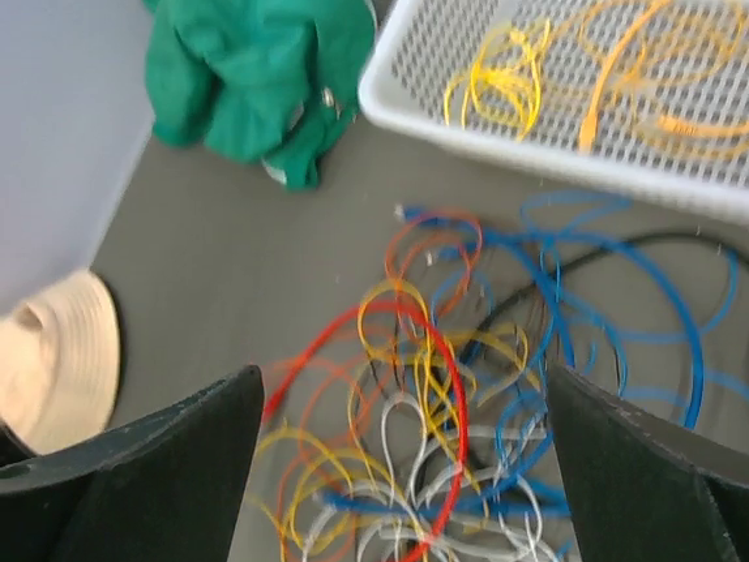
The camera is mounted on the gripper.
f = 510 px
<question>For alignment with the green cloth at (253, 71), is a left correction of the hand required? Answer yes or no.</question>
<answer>Yes</answer>
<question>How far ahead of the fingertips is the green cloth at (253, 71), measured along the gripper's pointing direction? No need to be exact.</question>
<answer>0.36 m</answer>
